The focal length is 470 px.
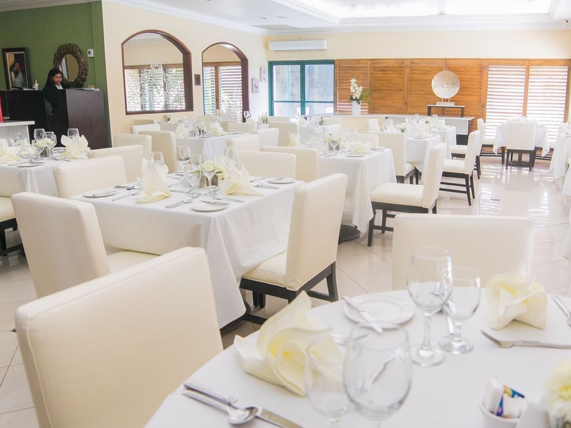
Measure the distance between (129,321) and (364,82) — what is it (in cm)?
1071

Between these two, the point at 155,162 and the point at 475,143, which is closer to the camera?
the point at 155,162

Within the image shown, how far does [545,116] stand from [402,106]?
323 cm

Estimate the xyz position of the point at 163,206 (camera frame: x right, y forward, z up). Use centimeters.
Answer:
(-60, 250, 5)

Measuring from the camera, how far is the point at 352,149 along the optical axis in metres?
4.55

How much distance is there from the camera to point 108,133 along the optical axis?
825 centimetres

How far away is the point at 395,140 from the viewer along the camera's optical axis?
528 centimetres

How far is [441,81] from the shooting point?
401 inches

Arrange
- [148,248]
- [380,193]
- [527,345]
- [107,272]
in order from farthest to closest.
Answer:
1. [380,193]
2. [148,248]
3. [107,272]
4. [527,345]

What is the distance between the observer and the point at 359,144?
14.9 feet

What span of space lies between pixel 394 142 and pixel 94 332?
4661mm

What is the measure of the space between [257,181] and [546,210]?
3.97 metres

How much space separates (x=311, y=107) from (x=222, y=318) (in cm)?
1034

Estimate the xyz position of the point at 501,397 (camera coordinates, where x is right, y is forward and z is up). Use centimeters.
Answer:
(37, 77, -32)

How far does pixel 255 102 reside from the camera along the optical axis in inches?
469

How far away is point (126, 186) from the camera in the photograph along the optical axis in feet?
9.84

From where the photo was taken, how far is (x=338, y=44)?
11.1 metres

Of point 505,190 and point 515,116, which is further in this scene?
point 515,116

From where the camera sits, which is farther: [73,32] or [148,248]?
[73,32]

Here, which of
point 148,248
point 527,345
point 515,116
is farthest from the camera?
point 515,116

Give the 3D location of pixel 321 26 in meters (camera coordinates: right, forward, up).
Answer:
(0.86, 10.76, 4.41)

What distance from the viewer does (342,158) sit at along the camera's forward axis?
4125mm

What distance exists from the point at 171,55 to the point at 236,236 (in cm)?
1208
